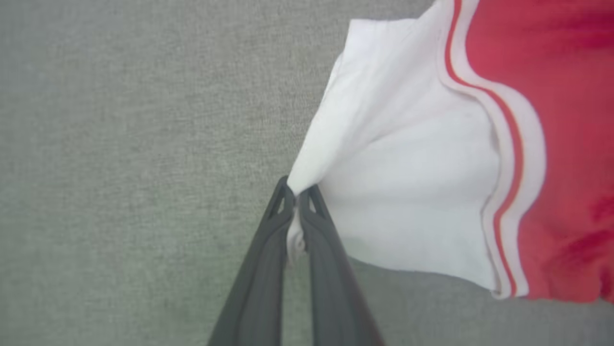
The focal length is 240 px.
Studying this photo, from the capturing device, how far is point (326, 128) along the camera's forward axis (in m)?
0.11

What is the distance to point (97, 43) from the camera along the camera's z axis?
142mm

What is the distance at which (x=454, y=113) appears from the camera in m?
0.11

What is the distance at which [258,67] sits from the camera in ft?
0.41

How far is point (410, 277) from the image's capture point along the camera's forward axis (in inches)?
4.33

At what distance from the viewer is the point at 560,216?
0.324ft

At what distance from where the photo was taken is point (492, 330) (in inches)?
4.16

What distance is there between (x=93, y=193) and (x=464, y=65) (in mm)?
207

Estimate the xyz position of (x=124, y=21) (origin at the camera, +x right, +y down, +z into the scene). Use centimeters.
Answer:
(-11.4, -9.2, 14.3)

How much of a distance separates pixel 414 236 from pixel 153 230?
0.426 ft

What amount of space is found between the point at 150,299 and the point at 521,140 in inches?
7.75

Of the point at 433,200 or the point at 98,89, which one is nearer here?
the point at 433,200

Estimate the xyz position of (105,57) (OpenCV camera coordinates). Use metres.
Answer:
(-0.122, -0.067, 0.138)

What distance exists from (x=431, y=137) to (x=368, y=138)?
3.0cm

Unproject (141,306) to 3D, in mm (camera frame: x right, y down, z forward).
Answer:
(-83, 71, 115)

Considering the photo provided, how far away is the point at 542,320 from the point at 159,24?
26.2cm

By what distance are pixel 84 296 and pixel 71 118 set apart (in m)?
0.10

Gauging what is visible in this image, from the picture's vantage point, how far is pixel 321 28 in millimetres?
128

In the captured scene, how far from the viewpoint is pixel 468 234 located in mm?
108

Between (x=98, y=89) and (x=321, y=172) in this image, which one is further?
(x=98, y=89)

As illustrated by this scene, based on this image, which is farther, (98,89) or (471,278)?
(98,89)
